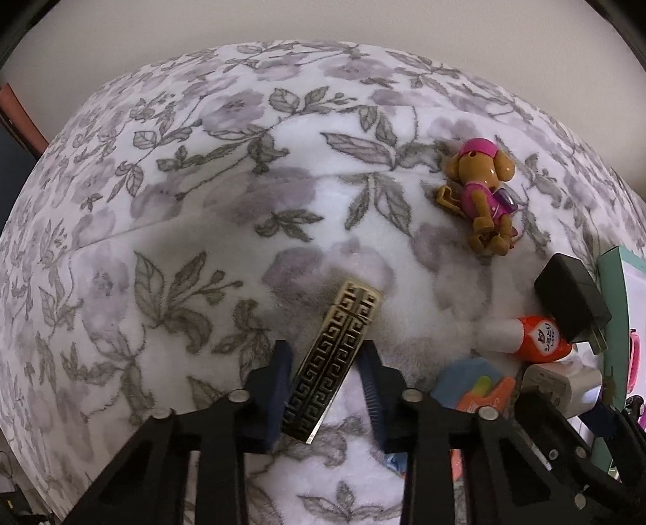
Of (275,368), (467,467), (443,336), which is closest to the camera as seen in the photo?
(467,467)

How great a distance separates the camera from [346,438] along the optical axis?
0.347 ft

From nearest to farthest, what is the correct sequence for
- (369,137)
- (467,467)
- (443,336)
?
1. (467,467)
2. (443,336)
3. (369,137)

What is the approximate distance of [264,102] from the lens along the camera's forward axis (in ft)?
0.65

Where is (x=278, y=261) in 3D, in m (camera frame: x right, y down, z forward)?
(-0.024, -0.001, 0.140)

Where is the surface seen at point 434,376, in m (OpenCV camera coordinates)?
(0.058, 0.058, 0.116)

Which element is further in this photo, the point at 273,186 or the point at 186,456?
the point at 273,186

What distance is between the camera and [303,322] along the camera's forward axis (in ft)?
0.42

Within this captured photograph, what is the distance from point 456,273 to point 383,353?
6.3 cm

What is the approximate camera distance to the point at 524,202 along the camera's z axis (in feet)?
0.51

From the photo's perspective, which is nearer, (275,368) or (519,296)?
(275,368)

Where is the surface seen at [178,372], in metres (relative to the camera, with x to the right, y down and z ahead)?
(-0.080, 0.059, 0.118)

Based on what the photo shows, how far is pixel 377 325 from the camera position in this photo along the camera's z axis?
0.415 ft

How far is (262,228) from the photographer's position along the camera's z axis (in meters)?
0.15

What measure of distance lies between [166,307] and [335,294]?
0.10 m

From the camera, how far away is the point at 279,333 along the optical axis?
0.13m

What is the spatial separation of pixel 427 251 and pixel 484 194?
51 mm

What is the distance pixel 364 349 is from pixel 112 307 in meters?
0.16

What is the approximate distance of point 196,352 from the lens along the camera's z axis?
122mm

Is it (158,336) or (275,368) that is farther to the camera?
(158,336)

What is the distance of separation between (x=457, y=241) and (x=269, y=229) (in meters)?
0.11

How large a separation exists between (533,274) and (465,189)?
0.08 m

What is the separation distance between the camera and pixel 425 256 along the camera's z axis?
0.14 meters
